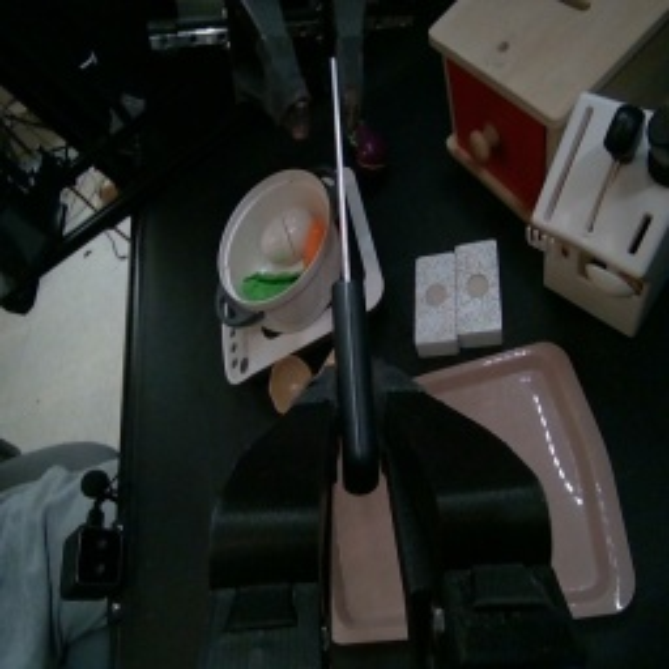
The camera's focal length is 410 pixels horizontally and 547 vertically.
How much distance separates the camera from the point at 615,218? Answer in a sentence.
Answer:
Relative to the camera, the point at 615,218 sits at a depth of 10.3 in.
How much distance separates the camera from the point at 618,571? Answer in a sentence.
Answer:
Relative to the camera, the point at 618,571 sits at a depth of 10.9 in.
How much distance separates the camera from the point at 591,597? Answer in a sentence.
Answer:
Relative to the camera, the point at 591,597 sits at a depth of 10.9 in.
How much distance separates the camera from the point at 184,291? Answer in a sentence.
Answer:
Relative to the camera, the point at 184,291 sits at a depth of 22.1 in.
How much distance separates the camera from the point at 118,173? Answer in a sentence.
Answer:
Relative to the camera, the point at 118,173 sits at a depth of 30.9 in.
How much distance separates the camera from the point at 390,186? Answer in a sentence.
Answer:
Relative to the camera, the point at 390,186 sits at a depth of 19.6 in.
Depth to the point at 380,544, please. Answer in a sentence.
Answer:
The point at 380,544 appears at a camera distance of 13.4 in.
